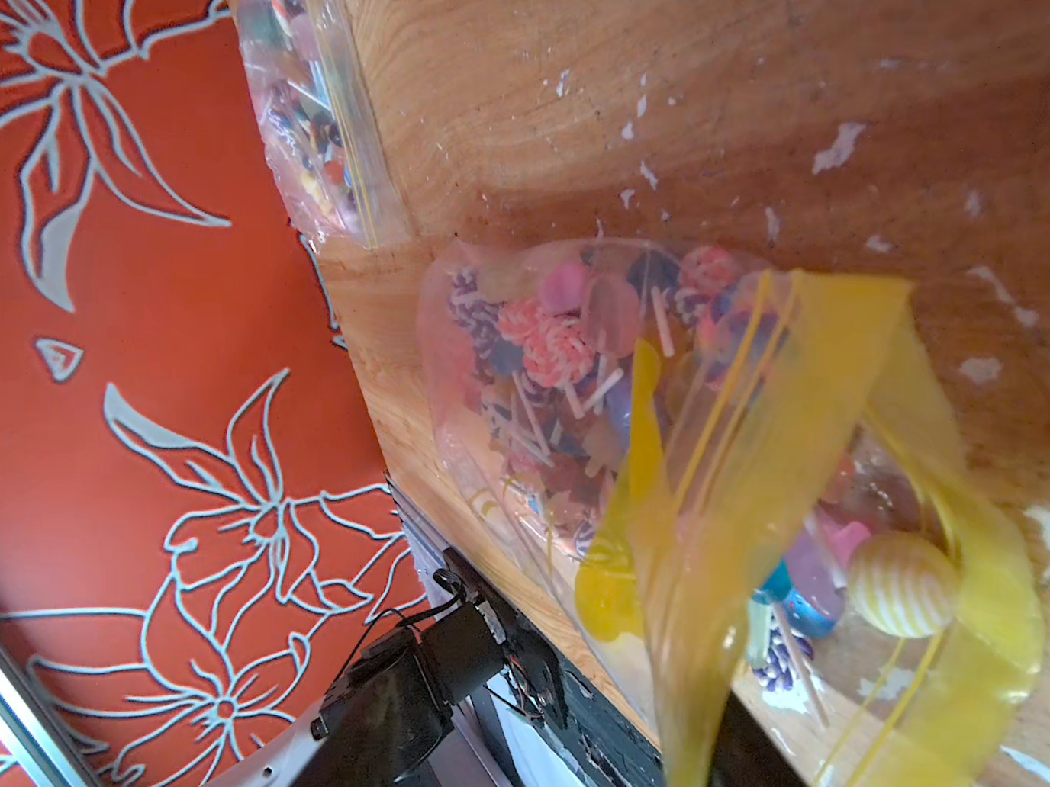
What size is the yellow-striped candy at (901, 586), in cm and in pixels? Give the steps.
True size ≈ 2.3 cm
Edges: (892, 635), (912, 535)
Size in pixels = sqrt((912 - 892)^2 + (635 - 535)^2) = 102 px
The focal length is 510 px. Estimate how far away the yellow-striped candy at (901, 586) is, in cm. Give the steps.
Depth = focal length * true size / size in pixels = 510 * 2.3 / 102 = 11.5 cm
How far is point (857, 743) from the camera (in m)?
0.159
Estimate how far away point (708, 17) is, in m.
0.120
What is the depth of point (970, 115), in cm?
8.8
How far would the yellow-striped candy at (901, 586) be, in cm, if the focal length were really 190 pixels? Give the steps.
Depth = focal length * true size / size in pixels = 190 * 2.3 / 102 = 4.3 cm
